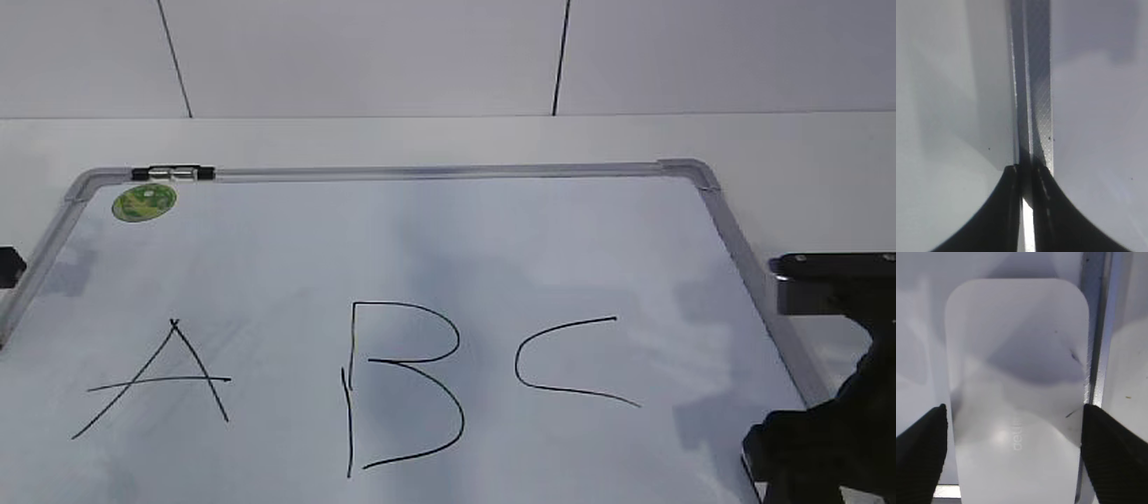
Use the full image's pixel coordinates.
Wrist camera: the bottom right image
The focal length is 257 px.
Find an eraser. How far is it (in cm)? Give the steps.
Position in the image: (1017, 383)
Edge pixels: (950, 391), (1084, 391)
Apparent size = 1084 - 950 = 134 px
Physical size ≈ 6.0 cm
Depth = focal length · physical size / apparent size = 257 · 6.0 / 134 = 11.5 cm
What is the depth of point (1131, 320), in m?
0.15
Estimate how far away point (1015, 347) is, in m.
0.11
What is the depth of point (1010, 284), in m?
0.11
